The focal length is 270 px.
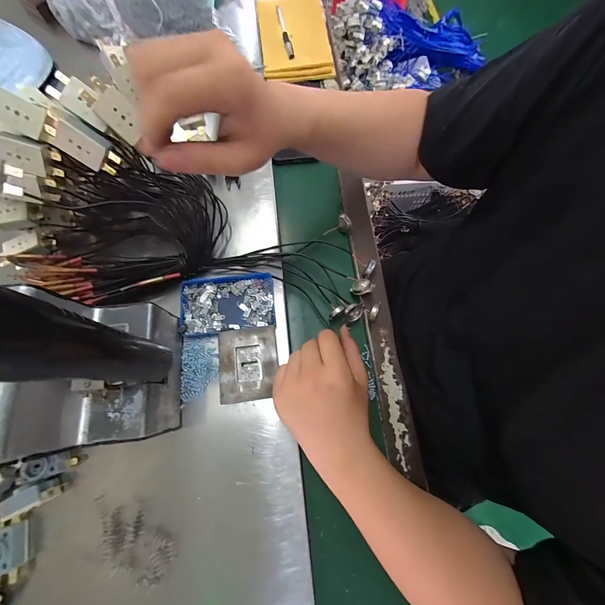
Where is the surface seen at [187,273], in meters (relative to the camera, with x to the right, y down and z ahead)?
(-0.146, -0.036, 0.346)

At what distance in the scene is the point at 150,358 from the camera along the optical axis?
21.6cm

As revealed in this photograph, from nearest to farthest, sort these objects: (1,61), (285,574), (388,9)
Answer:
(285,574) < (1,61) < (388,9)

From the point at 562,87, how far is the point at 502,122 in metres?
0.044

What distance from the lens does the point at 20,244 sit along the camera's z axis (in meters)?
0.313

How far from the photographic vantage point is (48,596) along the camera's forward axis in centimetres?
27.9

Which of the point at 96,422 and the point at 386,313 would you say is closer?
the point at 96,422

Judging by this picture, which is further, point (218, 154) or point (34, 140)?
point (34, 140)

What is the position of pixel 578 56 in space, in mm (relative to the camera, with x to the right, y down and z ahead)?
(180, -161, 178)

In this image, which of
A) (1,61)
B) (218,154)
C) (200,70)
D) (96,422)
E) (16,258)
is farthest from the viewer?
(1,61)

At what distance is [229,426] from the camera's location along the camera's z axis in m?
0.307

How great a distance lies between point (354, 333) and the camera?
0.365m

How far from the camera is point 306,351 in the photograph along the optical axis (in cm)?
26.8

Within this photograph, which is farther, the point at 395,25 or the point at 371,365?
the point at 395,25

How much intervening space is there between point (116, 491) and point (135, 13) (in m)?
0.704

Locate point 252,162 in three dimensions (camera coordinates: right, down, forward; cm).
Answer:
(-3.9, -10.8, 21.1)

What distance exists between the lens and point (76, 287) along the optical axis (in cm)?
31.8

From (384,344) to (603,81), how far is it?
27.9 centimetres

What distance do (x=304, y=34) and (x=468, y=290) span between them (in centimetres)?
56.0

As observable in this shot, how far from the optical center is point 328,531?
0.294m

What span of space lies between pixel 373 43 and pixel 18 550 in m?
1.536

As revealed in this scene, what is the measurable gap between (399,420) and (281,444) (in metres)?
0.142

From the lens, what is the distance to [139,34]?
451 millimetres
